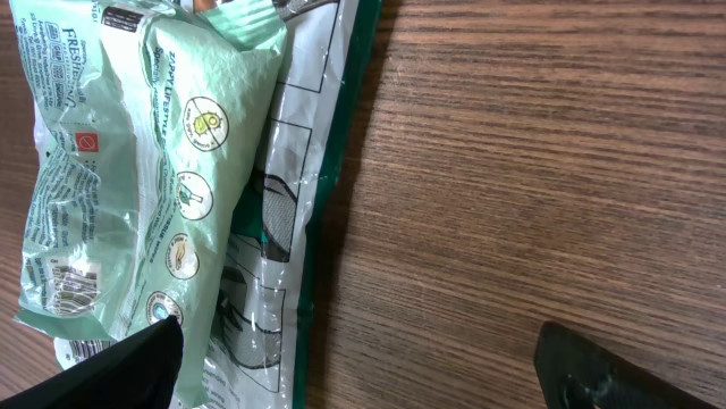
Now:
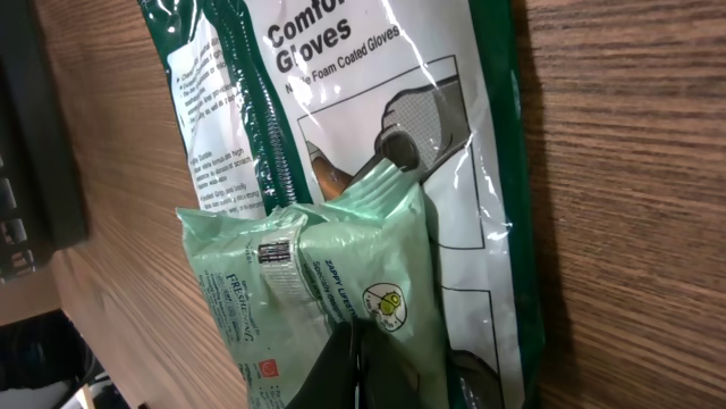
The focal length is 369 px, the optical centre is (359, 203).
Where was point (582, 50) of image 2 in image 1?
[486, 80]
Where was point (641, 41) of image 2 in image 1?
[525, 77]
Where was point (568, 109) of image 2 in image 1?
[477, 123]
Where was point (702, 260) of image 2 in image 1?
[563, 233]
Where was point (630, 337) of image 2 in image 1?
[520, 296]
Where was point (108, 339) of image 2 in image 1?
out of view
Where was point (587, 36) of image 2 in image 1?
[489, 70]
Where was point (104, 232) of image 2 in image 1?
out of view
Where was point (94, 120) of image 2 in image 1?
out of view
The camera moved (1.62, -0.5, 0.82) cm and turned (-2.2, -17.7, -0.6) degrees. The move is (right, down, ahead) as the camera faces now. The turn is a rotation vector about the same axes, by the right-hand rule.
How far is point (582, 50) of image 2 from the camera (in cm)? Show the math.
Match in image 1: (486, 80)
Lens distortion: small
With the camera's turn undone = (486, 80) rotated by (2.2, 17.7, 0.6) degrees = (639, 42)
Shift in x = 639 - 582 = 57 px
Pixels from centre = 639 - 359 = 280 px
Depth = (focal length · move right - pixels from centre · move ahead) / shift = (369 · 1.62 - 280 · 0.82) / 57 = (597.78 - 229.6) / 57 = 368.18 / 57 = 6.5 cm
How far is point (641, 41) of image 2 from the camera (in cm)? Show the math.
Match in image 1: (525, 77)
Lens distortion: small
With the camera's turn undone = (525, 77) rotated by (2.2, 17.7, 0.6) degrees = (697, 33)
Shift in x = 697 - 641 = 56 px
Pixels from centre = 697 - 359 = 338 px
Depth = (focal length · move right - pixels from centre · move ahead) / shift = (369 · 1.62 - 338 · 0.82) / 56 = (597.78 - 277.16) / 56 = 320.62 / 56 = 5.7 cm
